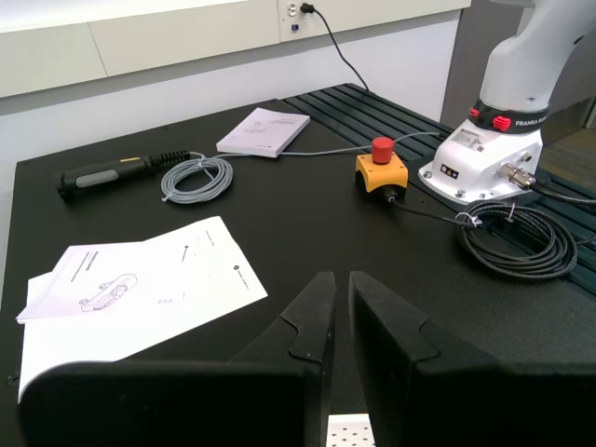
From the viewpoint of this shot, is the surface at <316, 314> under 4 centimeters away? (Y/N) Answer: N
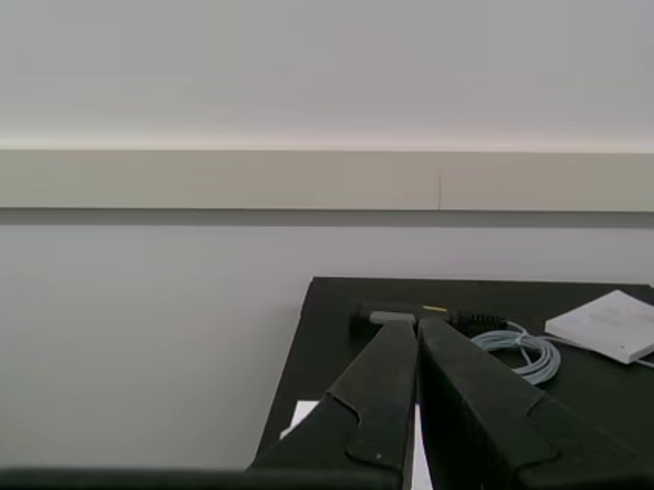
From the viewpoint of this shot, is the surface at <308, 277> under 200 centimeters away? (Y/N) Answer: Y
